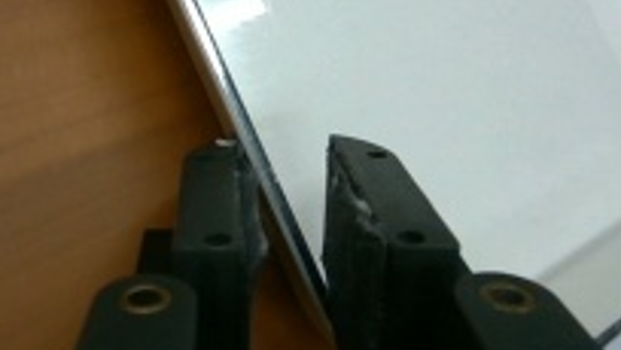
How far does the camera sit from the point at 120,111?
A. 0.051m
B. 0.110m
B.

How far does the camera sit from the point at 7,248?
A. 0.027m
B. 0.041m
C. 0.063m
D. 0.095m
D.

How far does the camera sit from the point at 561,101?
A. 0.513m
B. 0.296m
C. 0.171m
C.

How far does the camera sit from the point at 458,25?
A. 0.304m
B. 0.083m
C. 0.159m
C.

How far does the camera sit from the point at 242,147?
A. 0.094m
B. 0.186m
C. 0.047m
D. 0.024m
A.

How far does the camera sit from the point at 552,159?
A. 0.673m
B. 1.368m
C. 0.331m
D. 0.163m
D.

